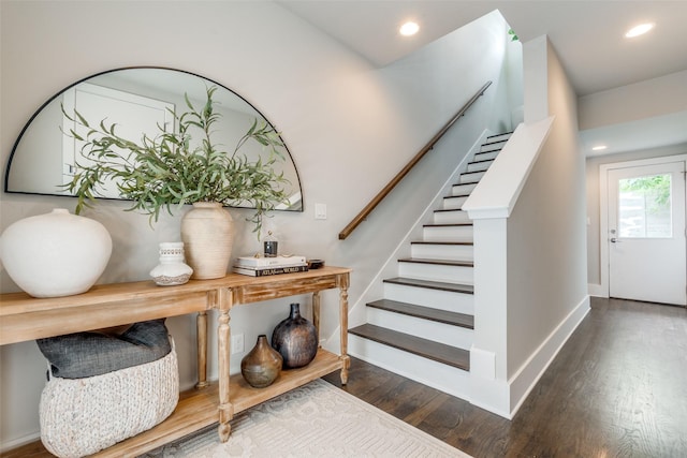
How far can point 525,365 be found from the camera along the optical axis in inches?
70.4

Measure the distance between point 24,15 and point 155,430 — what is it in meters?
1.68

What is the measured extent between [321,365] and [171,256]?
3.48 feet

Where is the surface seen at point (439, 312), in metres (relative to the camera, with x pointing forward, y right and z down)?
(2.19, 0.69, 0.60)

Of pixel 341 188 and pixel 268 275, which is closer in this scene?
pixel 268 275

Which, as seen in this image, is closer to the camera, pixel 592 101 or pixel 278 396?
pixel 278 396

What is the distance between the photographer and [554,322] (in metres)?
2.37

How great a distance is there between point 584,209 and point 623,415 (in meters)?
2.74

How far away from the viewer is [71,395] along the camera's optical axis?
41.2 inches

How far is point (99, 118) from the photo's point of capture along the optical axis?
4.32ft

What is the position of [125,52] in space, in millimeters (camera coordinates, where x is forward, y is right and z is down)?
(1387, -996, -808)

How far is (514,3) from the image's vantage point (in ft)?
6.33

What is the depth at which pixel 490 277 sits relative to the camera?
162 cm

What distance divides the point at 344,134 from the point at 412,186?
1034 mm

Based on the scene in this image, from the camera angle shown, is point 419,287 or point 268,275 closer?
point 268,275

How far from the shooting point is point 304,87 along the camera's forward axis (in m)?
2.12

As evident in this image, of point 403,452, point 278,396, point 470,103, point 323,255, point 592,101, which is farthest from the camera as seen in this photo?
point 470,103

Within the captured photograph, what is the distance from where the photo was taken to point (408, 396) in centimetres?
178

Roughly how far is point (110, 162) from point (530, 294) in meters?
2.38

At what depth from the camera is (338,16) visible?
2078mm

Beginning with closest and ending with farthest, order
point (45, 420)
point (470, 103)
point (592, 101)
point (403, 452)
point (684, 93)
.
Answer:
point (45, 420)
point (403, 452)
point (684, 93)
point (592, 101)
point (470, 103)

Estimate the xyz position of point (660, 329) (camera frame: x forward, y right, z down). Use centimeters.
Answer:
(292, 304, 97)

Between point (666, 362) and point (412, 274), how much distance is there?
1.87m
